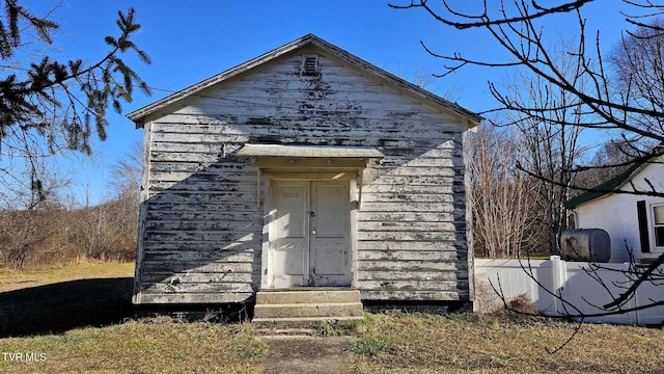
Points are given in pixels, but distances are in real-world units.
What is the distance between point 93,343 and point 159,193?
2687mm

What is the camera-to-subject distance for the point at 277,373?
4684 millimetres

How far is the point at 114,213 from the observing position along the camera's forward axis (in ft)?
95.5

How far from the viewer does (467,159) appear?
7.75 meters

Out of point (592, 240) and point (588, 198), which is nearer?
point (592, 240)

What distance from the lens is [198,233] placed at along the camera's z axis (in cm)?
729

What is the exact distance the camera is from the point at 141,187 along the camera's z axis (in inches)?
287

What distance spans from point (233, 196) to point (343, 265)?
8.18 ft

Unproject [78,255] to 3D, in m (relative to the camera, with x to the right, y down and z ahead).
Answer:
(-13.45, 3.60, 20.61)

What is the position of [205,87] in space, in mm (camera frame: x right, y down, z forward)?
(-2463, -1936, 7598)

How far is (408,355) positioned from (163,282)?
15.0 feet

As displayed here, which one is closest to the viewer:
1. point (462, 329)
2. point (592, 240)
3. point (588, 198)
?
point (462, 329)

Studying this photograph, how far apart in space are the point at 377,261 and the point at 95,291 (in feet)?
27.5

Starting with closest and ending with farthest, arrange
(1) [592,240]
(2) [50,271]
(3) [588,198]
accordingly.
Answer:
(1) [592,240]
(3) [588,198]
(2) [50,271]

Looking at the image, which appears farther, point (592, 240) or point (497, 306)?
point (592, 240)

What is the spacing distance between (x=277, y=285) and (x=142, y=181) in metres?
3.21

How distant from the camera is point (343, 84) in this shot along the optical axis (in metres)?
7.94

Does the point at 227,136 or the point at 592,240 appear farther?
the point at 592,240

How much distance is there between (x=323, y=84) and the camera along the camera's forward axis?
7.92 meters

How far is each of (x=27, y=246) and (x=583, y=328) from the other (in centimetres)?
2193

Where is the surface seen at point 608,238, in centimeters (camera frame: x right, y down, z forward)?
(876, 163, 1231)

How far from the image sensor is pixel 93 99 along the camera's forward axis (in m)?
4.49

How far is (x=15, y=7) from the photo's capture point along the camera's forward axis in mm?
3273
